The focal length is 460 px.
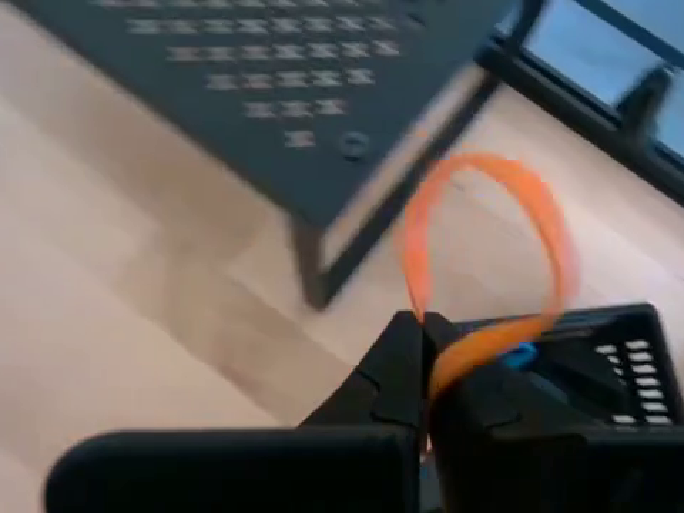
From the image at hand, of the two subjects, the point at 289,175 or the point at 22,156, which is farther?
the point at 22,156

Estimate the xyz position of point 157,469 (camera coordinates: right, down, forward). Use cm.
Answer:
(-1.4, 1.6, 3.6)

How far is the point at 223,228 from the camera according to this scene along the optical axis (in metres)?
0.298

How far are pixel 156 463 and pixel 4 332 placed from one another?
0.294 metres

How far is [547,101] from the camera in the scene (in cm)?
33.8

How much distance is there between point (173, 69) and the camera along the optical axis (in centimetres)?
15.1

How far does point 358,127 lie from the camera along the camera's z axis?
0.492 ft

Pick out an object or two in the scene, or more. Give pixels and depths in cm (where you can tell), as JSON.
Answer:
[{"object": "small black basket", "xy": [596, 374], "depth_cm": 25.9}, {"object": "orange rubber band", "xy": [486, 257]}]

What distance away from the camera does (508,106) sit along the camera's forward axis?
1.118ft

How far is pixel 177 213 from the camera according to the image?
0.299 m

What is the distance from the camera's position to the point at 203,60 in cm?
15.3

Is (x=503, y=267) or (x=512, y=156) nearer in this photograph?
(x=503, y=267)

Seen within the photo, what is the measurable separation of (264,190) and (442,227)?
0.189 meters

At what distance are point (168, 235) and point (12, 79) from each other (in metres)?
0.152

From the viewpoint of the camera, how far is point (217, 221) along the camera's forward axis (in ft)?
0.982

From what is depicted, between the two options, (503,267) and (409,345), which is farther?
(503,267)

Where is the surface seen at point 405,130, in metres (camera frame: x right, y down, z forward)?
(0.021, -0.042, 0.152)

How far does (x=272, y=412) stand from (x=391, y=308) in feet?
0.304
